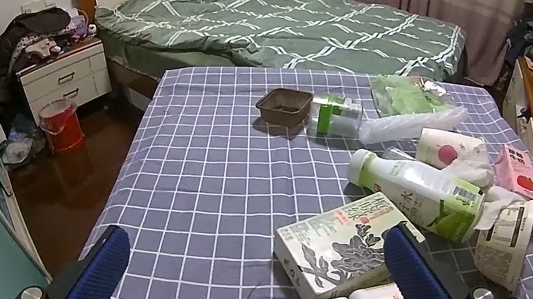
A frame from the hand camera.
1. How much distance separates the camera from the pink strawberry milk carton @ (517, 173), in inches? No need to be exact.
About 11 inches
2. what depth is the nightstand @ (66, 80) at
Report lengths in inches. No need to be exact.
About 64 inches
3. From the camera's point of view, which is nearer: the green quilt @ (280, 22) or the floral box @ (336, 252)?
The floral box
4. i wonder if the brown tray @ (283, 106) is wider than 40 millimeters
Yes
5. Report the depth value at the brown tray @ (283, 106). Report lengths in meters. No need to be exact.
About 0.46 meters
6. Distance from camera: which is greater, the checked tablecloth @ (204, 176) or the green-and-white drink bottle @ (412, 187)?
The checked tablecloth
